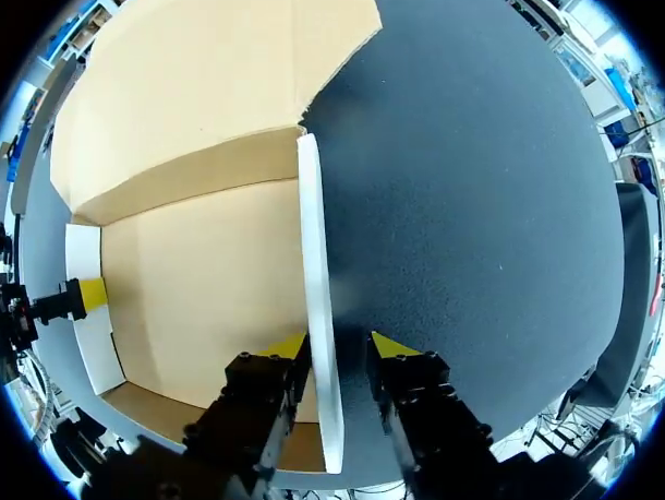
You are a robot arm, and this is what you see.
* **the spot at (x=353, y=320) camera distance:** 4.5 in
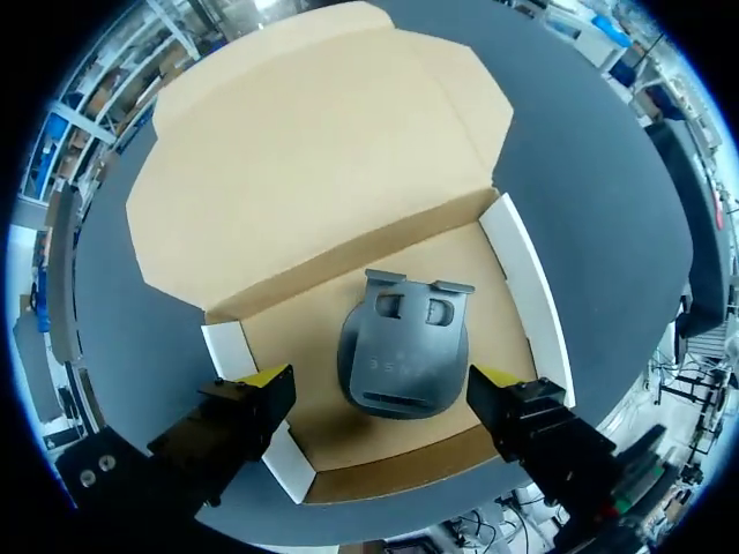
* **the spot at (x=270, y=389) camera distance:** 3.4 in
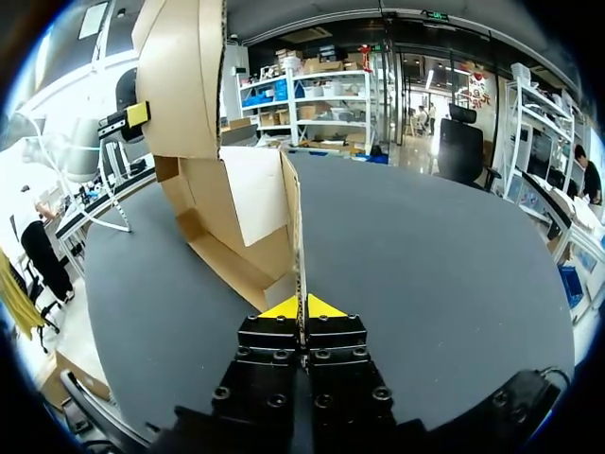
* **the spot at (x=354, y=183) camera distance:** 15.8 in
